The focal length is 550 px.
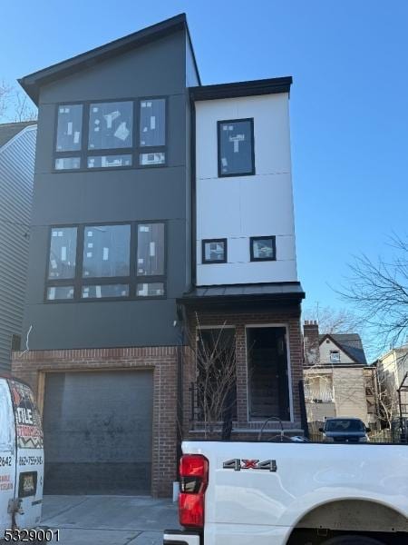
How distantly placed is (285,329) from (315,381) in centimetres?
2820

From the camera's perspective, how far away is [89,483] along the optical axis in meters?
10.8

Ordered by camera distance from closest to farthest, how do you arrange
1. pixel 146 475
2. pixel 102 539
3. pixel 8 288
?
pixel 102 539, pixel 146 475, pixel 8 288

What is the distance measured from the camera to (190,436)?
1088cm

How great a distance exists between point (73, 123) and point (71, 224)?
8.38 ft

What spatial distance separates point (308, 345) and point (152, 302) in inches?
892

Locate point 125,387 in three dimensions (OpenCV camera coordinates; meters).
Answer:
(-1.63, 2.38, 11.34)

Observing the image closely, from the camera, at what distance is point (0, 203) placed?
14.9 metres

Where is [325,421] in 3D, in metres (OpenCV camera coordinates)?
(4.11, 5.03, 18.45)

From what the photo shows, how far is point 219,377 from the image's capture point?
1172cm

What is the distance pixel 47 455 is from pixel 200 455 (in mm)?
8625

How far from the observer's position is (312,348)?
3322 centimetres

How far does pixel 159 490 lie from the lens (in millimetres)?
10414

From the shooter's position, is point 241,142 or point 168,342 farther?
point 241,142

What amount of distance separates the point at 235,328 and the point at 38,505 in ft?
22.7

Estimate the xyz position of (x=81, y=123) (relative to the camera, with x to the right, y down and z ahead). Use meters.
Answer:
(-2.91, -3.54, 12.98)

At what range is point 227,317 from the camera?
12.0 meters

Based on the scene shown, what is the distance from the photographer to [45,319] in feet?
38.6

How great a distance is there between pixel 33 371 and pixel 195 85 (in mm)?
8640

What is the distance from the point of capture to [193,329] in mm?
11961

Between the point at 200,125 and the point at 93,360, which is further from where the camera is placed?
the point at 200,125

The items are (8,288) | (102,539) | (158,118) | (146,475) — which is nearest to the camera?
(102,539)

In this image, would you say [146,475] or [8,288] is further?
[8,288]
